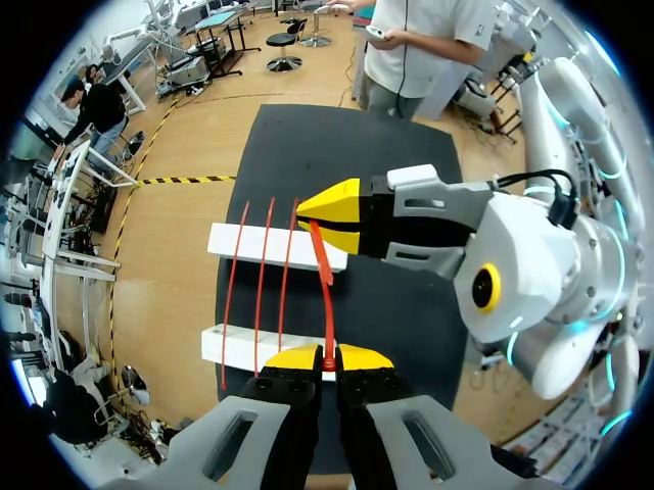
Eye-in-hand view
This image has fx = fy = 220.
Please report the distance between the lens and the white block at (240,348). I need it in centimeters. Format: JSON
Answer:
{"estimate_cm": 35.8}
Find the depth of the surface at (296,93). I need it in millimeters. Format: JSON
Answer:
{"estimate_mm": 1493}
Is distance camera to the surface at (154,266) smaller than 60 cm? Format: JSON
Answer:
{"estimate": false}
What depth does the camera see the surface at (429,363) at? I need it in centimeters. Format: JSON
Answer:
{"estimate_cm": 48.9}
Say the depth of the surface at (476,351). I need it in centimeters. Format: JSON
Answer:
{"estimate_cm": 101.4}
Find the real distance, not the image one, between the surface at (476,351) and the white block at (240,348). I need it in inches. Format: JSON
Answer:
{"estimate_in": 52.1}
